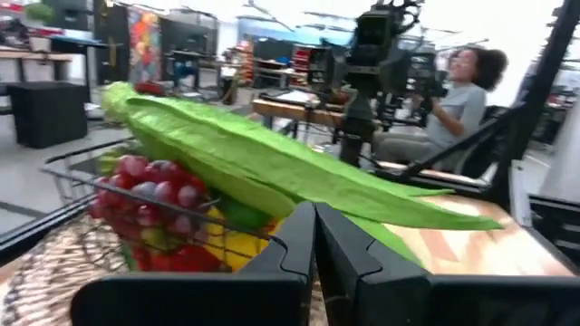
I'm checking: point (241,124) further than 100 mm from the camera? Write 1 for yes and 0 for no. 1
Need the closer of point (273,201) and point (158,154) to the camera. point (273,201)
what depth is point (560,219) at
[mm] roughly 669 mm
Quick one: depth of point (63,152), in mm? roughly 2701 mm
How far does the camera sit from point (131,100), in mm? roughly 264 mm
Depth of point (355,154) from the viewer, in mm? roughly 734 mm
